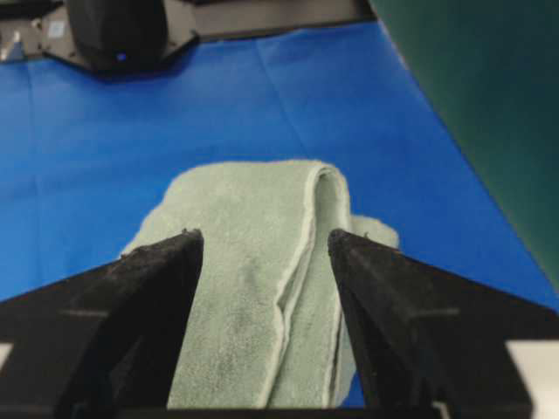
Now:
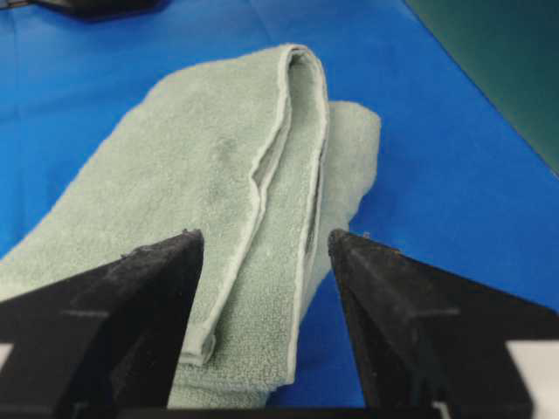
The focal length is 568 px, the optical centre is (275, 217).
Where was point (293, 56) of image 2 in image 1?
[321, 175]
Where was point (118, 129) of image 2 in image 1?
[143, 232]
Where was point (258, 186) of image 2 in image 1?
[283, 312]
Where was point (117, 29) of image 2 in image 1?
[134, 93]
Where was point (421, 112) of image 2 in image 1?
[432, 214]
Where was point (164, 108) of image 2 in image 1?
[190, 213]
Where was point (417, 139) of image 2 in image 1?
[428, 245]
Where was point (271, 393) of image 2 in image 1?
out of view
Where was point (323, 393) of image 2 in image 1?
out of view
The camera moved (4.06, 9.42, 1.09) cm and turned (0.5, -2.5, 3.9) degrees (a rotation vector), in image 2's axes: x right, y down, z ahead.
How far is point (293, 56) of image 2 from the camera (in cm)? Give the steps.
In image 1: (321, 175)
Lens distortion: small
Without the rotation = (321, 175) rotated by (-0.5, 2.5, -3.9) degrees = (343, 176)
Disparity in y = 176 - 56 = 120 px
Pixels from centre = 176 - 217 = -41 px
Depth = (focal length × move down - pixels from centre × move ahead) / disparity = (568 × 9.42 - (-41) × 1.09) / 120 = (5350.56 - (-44.69)) / 120 = 5395.25 / 120 = 45.0 cm
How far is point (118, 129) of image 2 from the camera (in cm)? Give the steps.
In image 1: (143, 232)
Lens distortion: small
Without the rotation = (143, 232) rotated by (-0.5, 2.5, -3.9) degrees = (170, 245)
Disparity in y = 245 - 129 = 116 px
Pixels from centre = 245 - 217 = 28 px
Depth = (focal length × move down - pixels from centre × move ahead) / disparity = (568 × 9.42 - 28 × 1.09) / 116 = (5350.56 - 30.52) / 116 = 5320.04 / 116 = 45.9 cm
